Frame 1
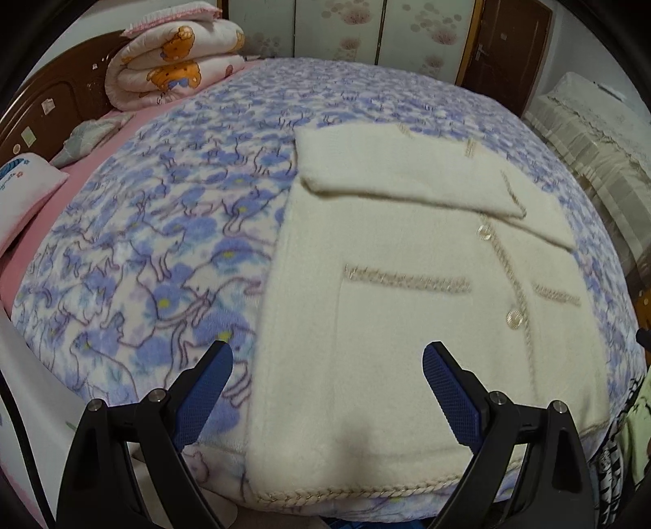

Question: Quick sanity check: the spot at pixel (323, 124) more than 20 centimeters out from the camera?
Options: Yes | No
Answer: Yes

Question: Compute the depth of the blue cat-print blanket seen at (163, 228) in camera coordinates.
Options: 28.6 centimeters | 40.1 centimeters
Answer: 28.6 centimeters

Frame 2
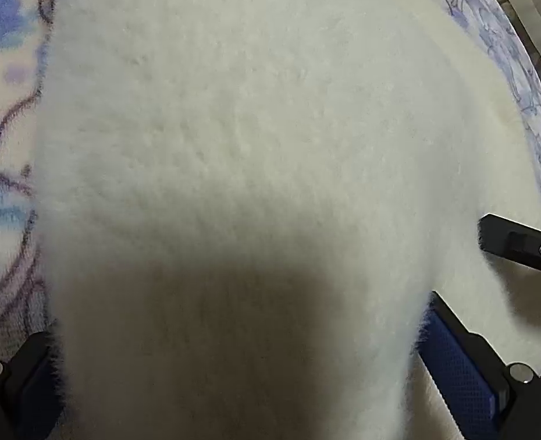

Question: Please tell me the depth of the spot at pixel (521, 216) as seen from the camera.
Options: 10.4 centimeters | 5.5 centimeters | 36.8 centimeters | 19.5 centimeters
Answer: 19.5 centimeters

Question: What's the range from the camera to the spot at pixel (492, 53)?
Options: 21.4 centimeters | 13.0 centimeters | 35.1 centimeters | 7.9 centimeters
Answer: 35.1 centimeters

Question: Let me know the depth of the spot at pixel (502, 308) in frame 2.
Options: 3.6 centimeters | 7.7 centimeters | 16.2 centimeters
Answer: 16.2 centimeters

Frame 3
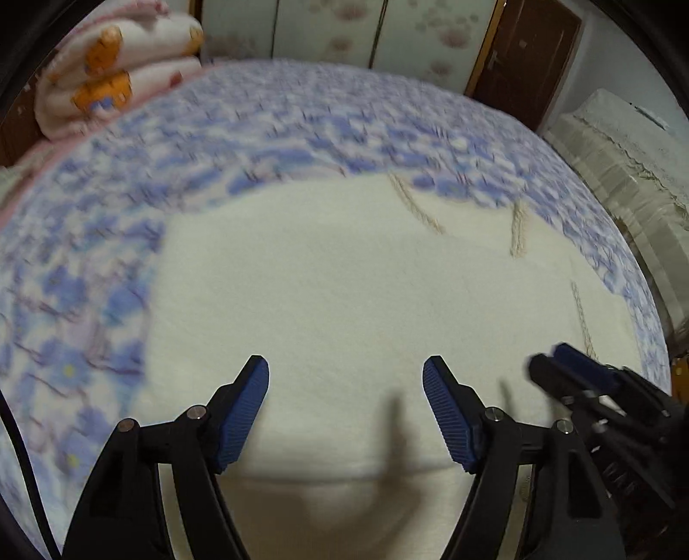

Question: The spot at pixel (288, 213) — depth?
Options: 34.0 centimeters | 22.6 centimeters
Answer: 22.6 centimeters

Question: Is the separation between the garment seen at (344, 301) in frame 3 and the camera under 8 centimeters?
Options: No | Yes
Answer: No

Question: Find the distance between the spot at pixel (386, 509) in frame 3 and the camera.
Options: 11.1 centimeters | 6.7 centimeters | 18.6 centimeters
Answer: 11.1 centimeters

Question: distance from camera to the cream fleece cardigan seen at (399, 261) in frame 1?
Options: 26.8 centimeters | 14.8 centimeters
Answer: 26.8 centimeters

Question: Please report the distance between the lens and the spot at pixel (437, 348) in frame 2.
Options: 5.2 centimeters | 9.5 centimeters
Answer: 9.5 centimeters

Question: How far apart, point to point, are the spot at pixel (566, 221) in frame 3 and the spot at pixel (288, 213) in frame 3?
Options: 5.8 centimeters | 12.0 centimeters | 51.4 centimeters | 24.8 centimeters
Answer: 51.4 centimeters

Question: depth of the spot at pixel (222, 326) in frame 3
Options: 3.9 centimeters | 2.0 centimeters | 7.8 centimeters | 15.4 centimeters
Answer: 15.4 centimeters

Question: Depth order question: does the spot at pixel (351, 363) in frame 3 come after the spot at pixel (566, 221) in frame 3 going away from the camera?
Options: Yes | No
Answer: No

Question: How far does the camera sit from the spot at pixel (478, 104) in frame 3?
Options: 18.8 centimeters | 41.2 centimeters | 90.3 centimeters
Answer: 90.3 centimeters

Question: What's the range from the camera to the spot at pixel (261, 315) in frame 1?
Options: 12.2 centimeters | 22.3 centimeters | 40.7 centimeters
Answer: 22.3 centimeters

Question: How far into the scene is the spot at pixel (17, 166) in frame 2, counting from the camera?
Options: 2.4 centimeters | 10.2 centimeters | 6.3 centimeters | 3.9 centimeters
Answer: 10.2 centimeters

